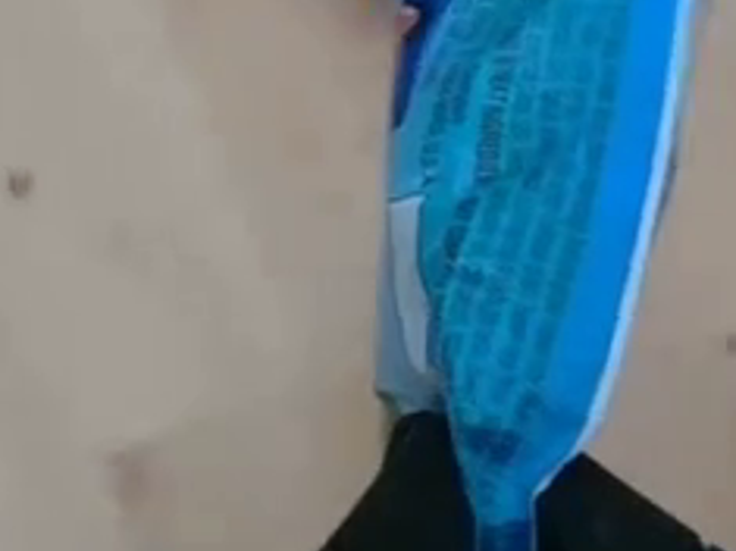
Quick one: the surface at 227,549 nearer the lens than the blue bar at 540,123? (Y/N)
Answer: N
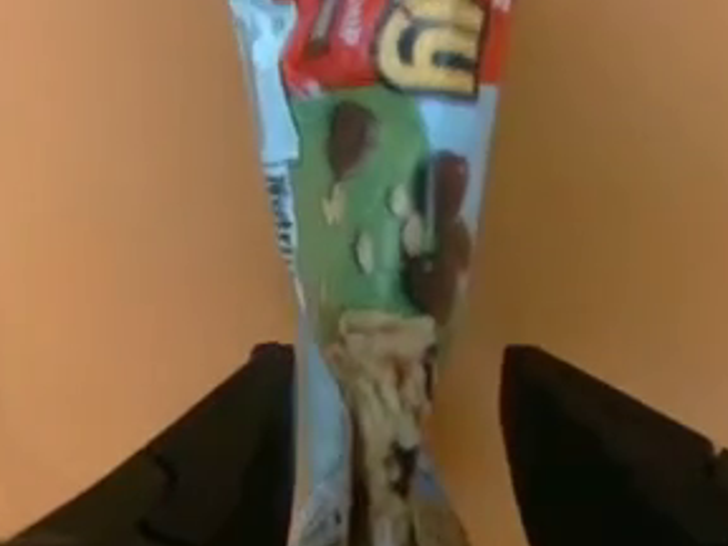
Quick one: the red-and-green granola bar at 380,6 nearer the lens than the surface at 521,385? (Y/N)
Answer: Y
